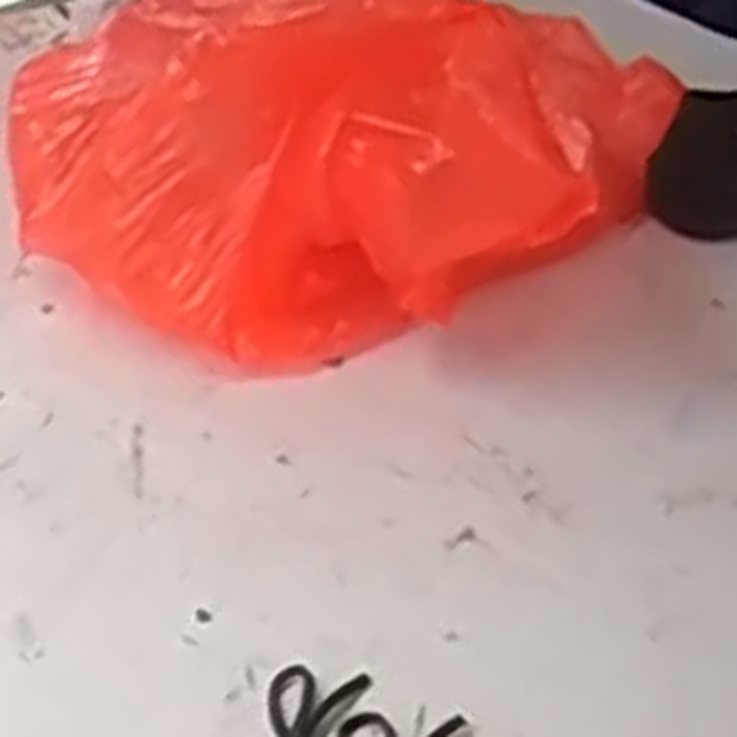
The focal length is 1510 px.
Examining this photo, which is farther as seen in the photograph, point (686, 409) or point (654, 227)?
point (654, 227)

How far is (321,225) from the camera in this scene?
68.4 centimetres

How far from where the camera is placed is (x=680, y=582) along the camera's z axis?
23.34 inches

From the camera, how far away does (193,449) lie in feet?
2.160

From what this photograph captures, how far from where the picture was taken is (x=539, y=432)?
667 millimetres

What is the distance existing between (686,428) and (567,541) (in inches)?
3.70

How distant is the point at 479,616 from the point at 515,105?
21.5cm

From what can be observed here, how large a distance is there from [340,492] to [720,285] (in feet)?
0.809

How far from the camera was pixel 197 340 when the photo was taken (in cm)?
70.2

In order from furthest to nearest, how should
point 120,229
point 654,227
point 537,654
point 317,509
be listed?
point 654,227
point 120,229
point 317,509
point 537,654

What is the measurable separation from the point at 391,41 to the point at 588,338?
17.6 cm

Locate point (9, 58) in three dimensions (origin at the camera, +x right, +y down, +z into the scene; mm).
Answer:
(-191, -166, 818)

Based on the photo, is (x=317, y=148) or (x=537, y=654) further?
(x=317, y=148)

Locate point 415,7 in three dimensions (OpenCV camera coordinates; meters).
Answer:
(0.021, -0.159, 0.659)

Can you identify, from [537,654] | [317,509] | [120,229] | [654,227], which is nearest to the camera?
[537,654]

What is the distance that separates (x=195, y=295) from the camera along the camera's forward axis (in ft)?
2.275

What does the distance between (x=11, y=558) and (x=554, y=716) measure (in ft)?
0.721

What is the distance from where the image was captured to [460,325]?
2.473 feet

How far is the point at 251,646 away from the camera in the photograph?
1.850 feet

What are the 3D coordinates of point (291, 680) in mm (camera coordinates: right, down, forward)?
(-27, 111, 543)

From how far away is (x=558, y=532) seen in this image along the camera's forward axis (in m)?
0.619

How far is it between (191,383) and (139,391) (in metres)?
0.023

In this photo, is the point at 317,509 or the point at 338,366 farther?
the point at 338,366
